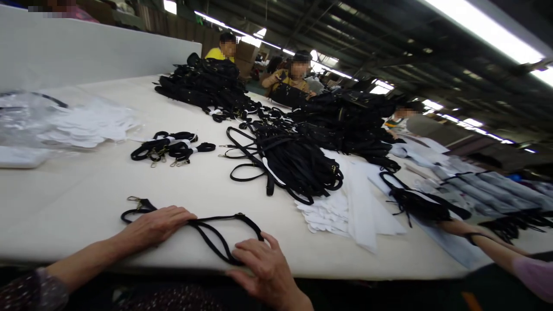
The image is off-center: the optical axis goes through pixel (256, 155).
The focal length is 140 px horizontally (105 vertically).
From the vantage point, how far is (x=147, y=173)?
0.435 metres

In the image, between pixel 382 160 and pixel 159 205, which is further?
pixel 382 160

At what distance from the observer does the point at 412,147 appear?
1.622 meters

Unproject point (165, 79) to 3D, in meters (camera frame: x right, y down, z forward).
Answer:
(-0.528, -0.585, 0.802)

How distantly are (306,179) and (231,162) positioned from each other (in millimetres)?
305

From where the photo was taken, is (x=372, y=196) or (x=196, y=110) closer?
(x=372, y=196)

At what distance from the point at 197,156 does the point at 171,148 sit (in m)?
0.099

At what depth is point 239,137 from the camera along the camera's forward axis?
0.721 metres

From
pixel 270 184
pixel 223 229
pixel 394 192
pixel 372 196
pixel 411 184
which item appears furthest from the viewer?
pixel 411 184

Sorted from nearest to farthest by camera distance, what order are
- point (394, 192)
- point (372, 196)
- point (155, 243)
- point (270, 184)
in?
point (155, 243)
point (270, 184)
point (372, 196)
point (394, 192)

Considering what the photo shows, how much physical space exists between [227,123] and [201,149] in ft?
1.133

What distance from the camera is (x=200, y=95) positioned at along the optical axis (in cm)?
82.4

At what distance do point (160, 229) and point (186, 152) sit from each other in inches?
13.52

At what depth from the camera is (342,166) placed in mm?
802

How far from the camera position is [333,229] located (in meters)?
0.444

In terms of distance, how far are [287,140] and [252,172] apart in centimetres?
28.3

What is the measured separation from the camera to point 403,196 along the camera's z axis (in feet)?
2.340

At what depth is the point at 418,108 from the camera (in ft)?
5.603

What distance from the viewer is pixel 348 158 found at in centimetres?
92.6

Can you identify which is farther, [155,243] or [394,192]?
[394,192]

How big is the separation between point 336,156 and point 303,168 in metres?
0.467

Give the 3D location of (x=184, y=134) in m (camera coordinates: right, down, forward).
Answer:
(-0.306, -0.114, 0.586)

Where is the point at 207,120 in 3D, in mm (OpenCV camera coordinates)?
(-280, -263, 794)
